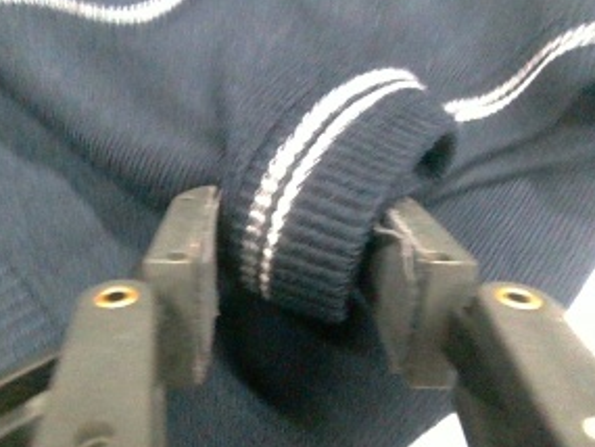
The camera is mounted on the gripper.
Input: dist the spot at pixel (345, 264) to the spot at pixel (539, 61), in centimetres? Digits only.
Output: 9.4
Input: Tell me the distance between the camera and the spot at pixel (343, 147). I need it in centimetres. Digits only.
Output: 9.5
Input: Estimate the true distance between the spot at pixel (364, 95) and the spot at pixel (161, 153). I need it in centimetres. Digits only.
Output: 5.9
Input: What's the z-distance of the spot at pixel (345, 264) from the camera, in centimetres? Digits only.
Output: 9.1
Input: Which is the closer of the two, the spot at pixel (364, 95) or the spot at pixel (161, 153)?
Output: spot at pixel (364, 95)
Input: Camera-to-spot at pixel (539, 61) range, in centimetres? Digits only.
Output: 13.7
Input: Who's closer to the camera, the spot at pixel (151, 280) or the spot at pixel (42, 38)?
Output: spot at pixel (151, 280)
